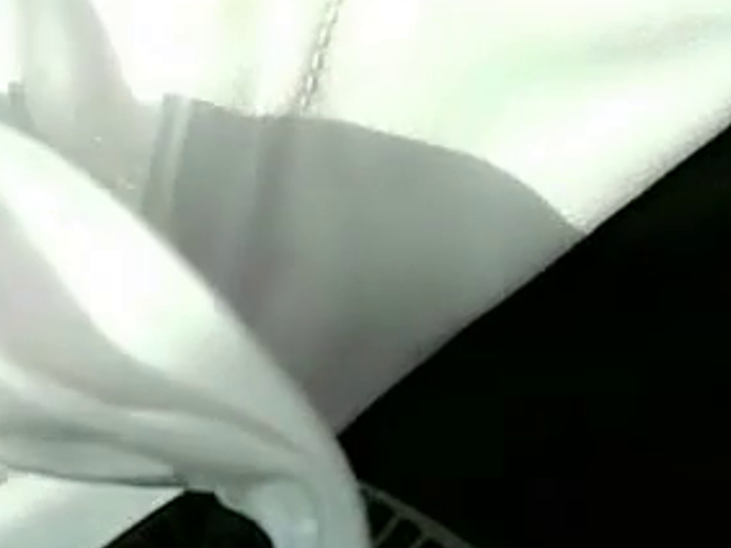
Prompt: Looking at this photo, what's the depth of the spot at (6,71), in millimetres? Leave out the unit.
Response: 174

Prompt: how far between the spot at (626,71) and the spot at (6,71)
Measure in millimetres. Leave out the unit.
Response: 91

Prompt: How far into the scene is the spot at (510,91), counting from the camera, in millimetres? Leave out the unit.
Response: 177

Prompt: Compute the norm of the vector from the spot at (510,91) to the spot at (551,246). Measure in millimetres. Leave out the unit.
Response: 25

